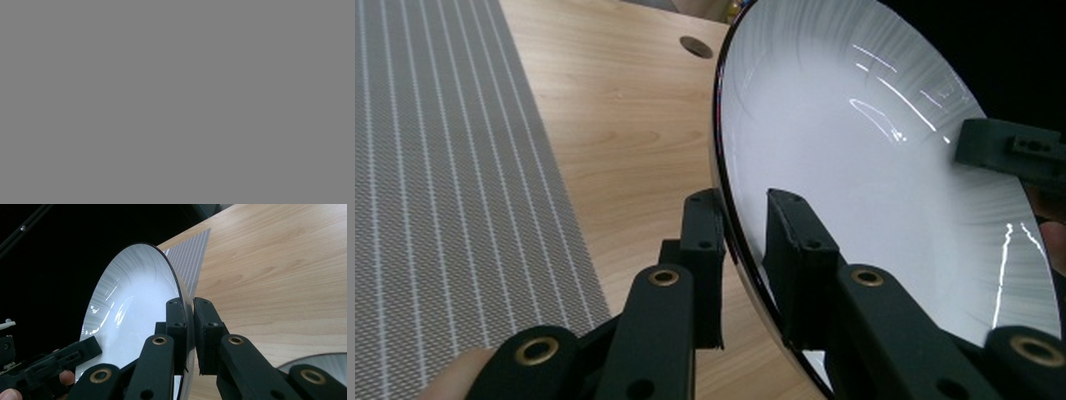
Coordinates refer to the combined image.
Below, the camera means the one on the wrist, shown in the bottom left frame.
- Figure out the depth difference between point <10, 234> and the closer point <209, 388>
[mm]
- Point <10, 234> sits 721 millimeters further back.
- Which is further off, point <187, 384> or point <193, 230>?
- Point <193, 230> is farther.
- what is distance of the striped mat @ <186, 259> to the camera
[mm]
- The depth is 461 millimeters.
